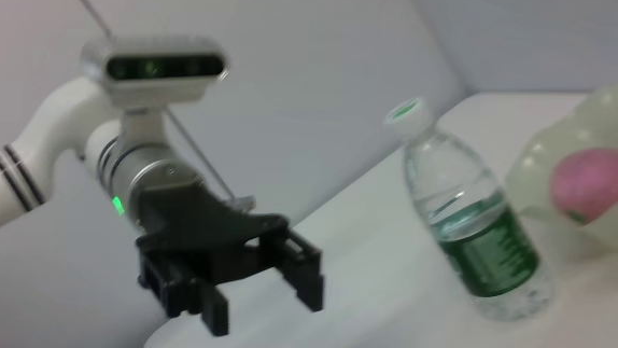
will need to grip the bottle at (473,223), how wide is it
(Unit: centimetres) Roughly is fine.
6

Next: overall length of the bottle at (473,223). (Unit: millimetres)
181

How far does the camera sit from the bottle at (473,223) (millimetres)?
456

